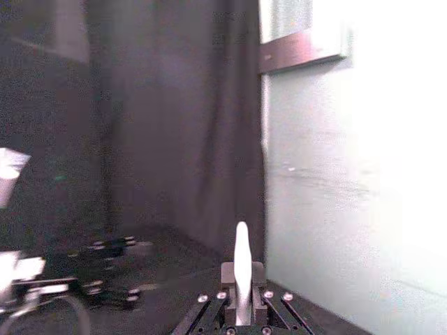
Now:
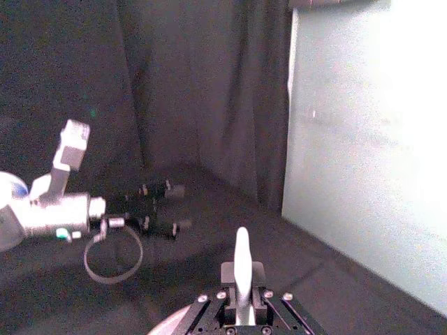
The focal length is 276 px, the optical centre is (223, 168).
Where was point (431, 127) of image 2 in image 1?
[411, 175]
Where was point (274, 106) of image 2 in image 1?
[250, 162]
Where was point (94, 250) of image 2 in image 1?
[21, 333]
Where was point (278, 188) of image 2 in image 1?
[259, 251]
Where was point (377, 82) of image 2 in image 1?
[350, 133]
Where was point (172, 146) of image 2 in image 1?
[141, 205]
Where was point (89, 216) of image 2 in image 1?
[13, 284]
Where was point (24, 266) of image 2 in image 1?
out of view
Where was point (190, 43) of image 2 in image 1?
[163, 100]
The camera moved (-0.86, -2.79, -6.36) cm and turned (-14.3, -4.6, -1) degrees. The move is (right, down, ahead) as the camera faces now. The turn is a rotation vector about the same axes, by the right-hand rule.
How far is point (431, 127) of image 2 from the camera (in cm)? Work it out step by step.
In image 1: (411, 175)
Lens distortion: small
Without the rotation = (411, 175) rotated by (14.3, 4.6, 1) degrees = (451, 107)
Parallax in x = 451 - 431 = 20 px
Pixels from centre = 451 - 223 = 228 px
Depth = (focal length * move right - pixels from centre * move ahead) / parallax = (276 * (-0.86) - 228 * (-6.36)) / 20 = (-237.36 - (-1450.08)) / 20 = 1212.72 / 20 = 60.6 cm
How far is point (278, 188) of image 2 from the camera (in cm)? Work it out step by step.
In image 1: (259, 251)
Lens distortion: small
Without the rotation = (259, 251) rotated by (14.3, 4.6, 1) degrees = (279, 181)
Parallax in y = 181 - 188 = -7 px, too small to triangulate
Estimated depth ~ 101.3 cm
